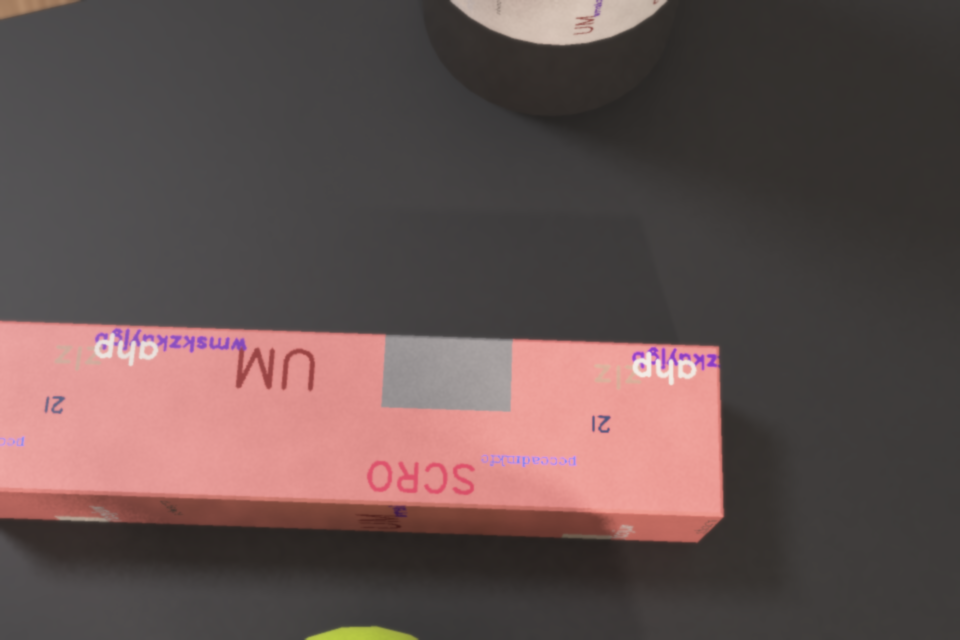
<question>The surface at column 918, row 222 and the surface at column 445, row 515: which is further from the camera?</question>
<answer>The surface at column 918, row 222</answer>
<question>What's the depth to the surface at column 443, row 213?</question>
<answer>14.7 inches</answer>
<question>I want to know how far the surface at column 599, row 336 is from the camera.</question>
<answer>14.2 inches</answer>
